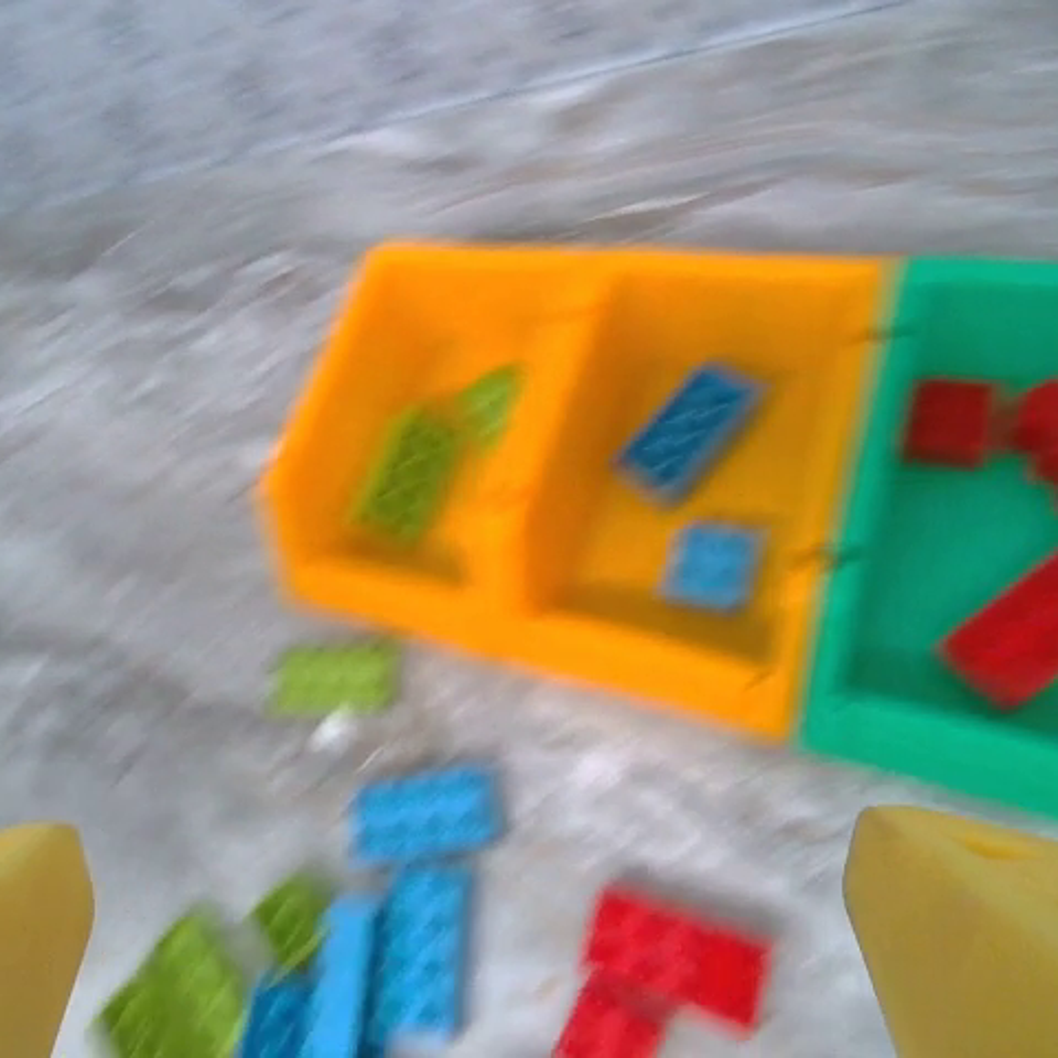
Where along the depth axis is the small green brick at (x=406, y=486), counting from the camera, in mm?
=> Depth: 436 millimetres.
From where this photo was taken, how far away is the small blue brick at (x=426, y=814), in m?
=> Somewhere near 0.367 metres.
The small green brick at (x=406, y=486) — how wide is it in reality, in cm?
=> My estimate is 3.8 centimetres.
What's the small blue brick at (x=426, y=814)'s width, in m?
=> I'd estimate 0.034 metres.
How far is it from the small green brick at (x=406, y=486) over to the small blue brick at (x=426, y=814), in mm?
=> Best guess: 160 millimetres.
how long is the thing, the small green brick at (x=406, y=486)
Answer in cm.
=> About 7.0 centimetres.
